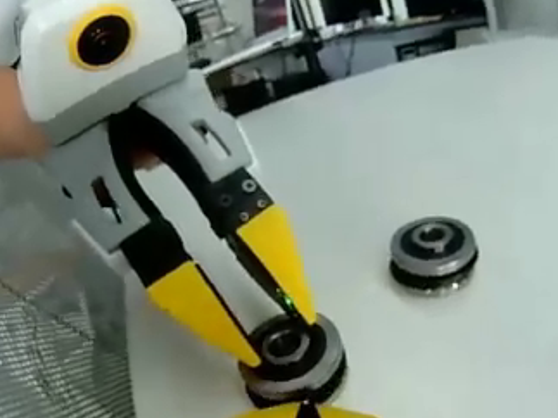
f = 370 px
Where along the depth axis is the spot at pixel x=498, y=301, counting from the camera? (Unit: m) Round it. 0.14 m.
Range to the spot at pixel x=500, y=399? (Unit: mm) 100 mm.
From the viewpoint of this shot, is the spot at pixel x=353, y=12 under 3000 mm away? Yes.
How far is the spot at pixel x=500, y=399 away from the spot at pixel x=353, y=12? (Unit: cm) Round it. 273 cm.
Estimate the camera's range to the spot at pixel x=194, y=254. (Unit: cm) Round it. 26 cm.
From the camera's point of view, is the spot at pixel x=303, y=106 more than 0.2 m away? Yes.
